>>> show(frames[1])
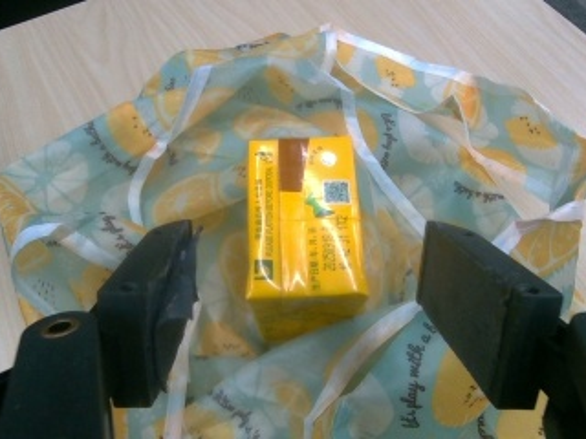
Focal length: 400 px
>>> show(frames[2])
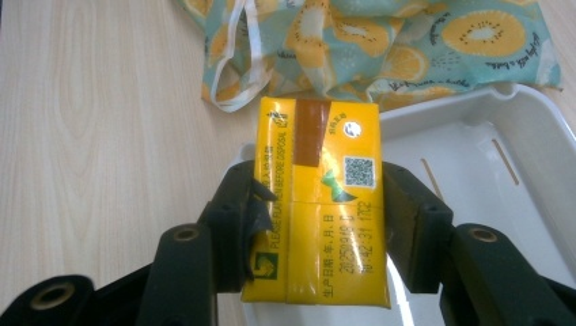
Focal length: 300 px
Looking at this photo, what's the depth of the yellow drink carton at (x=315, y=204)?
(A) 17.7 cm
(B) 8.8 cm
B
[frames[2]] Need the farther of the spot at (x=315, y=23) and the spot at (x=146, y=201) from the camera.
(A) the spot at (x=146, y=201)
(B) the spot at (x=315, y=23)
A
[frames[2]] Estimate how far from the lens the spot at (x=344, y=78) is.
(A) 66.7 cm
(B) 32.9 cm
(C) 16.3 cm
C
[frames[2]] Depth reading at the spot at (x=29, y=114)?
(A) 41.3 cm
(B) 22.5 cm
B
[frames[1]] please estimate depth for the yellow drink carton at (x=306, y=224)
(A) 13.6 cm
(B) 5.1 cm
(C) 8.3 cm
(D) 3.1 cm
A
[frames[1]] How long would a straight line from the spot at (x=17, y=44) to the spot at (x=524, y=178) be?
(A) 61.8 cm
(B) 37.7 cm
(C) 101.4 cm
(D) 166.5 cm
B
